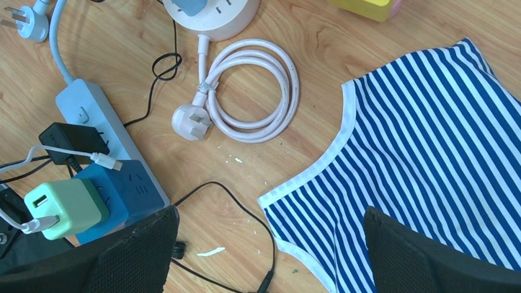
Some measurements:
Distance from the claw tips to the striped garment at x=443, y=155 is estimated at 8.1 inches.
Looking down the gripper's axis, the fingertips are behind the blue block at x=129, y=194 by 3.3 inches.
To grasp the blue block at x=129, y=194, the jaws have to slide left.
Horizontally, the green charger is offset from the gripper to the left.
Depth-wise, along the approach, the black power adapter lies in front of the fingers by 5.1 inches.
The remaining forward travel before the fingers are even with the green charger is 2.1 inches.
The lateral correction needed for the black power adapter is to the left.
